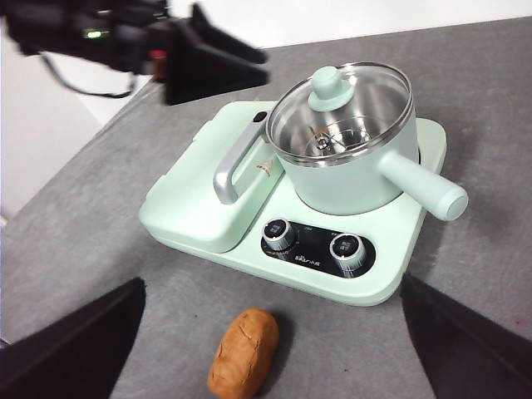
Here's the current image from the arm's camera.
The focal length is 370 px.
(1) I need the gripper to get closer to the potato. In the image, should it go down or up?
Solution: down
(2) Is the direct distance between the knob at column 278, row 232 and the gripper's fingertips at most 200 mm?
Solution: no
(3) Horizontally, does moving the gripper right lead away from the potato?
Solution: yes
